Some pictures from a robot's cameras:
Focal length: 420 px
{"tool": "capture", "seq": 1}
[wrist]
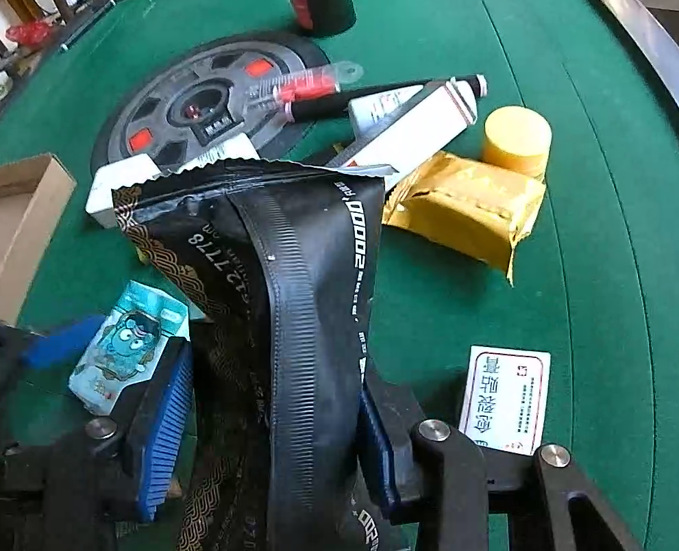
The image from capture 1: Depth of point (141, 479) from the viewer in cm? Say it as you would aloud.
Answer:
Seven centimetres.
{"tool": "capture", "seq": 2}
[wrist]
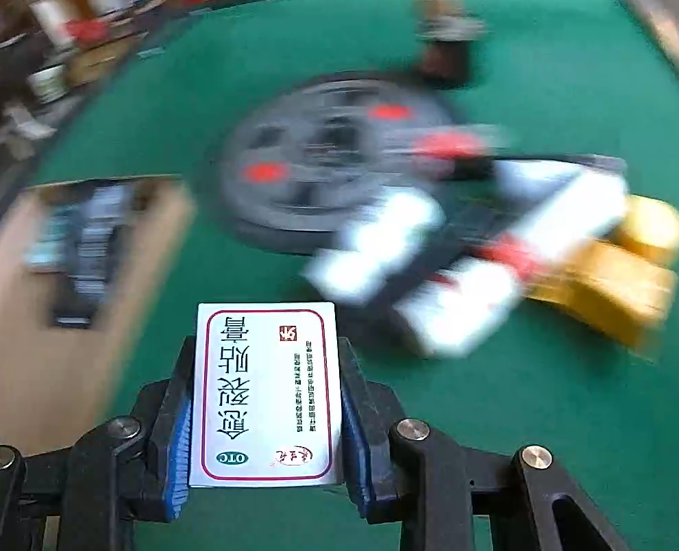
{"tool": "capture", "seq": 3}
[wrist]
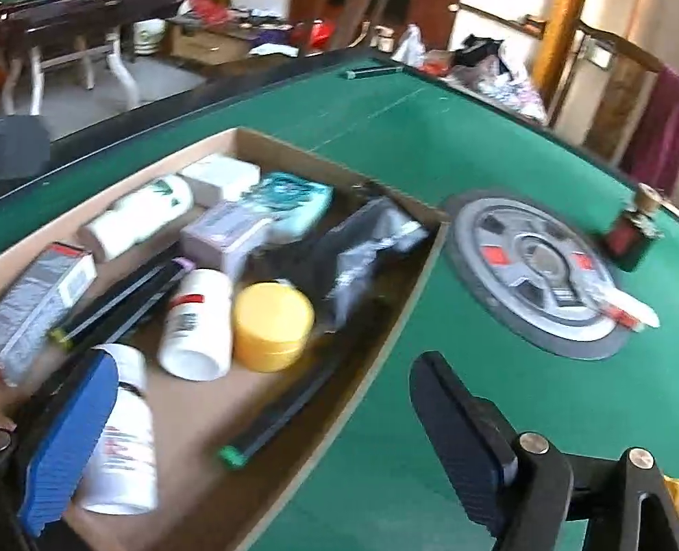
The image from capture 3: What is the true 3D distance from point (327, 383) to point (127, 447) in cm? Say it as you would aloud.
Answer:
Eleven centimetres.
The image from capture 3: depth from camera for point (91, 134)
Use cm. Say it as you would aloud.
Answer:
Thirty-five centimetres.
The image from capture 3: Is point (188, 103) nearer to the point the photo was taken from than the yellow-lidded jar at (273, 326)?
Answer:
No.
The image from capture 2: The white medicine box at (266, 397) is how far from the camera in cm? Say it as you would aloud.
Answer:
Nine centimetres.
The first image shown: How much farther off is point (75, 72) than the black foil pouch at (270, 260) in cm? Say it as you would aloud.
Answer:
Thirty-six centimetres.
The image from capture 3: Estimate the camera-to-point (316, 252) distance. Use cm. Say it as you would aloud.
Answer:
Twenty-five centimetres.
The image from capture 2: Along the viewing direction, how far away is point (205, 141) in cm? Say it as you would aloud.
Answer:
Thirty-nine centimetres.
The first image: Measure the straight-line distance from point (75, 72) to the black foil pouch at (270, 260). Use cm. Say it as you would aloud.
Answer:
Fifty-six centimetres.
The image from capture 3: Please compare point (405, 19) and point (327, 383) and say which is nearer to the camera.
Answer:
Point (327, 383).
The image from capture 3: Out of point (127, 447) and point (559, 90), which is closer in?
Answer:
Point (127, 447).
